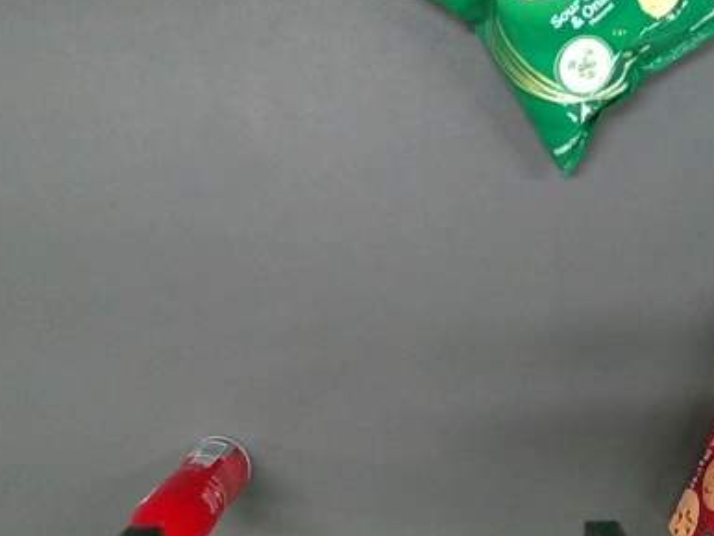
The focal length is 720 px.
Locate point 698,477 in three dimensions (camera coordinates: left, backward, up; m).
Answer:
(-0.268, -0.534, -0.165)

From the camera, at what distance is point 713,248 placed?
0.52 meters

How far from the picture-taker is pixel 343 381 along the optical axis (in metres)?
0.58

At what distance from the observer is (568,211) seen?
535 mm

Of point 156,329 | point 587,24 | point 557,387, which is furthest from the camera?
point 156,329

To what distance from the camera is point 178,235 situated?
1.923 feet

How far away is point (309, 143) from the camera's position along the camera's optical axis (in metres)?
0.56

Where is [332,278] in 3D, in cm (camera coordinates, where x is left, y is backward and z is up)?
(1.9, -57.1, -0.8)

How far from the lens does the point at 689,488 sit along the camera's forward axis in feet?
1.77

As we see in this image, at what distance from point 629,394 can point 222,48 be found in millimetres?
413

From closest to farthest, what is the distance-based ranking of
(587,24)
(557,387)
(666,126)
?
(587,24)
(666,126)
(557,387)

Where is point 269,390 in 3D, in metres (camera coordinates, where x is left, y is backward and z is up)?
(0.071, -0.593, -0.101)

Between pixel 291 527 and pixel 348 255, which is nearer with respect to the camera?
pixel 348 255

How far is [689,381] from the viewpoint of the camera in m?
0.54

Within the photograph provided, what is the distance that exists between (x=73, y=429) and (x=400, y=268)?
0.31 metres

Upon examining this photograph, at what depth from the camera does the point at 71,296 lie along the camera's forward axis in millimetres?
608

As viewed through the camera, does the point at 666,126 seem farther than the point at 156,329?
No

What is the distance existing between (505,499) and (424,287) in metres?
0.19

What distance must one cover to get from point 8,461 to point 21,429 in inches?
1.28

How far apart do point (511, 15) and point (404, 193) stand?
150 mm

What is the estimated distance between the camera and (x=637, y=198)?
526 mm

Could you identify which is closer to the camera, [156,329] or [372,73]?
[372,73]

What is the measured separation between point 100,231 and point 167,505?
23.1cm
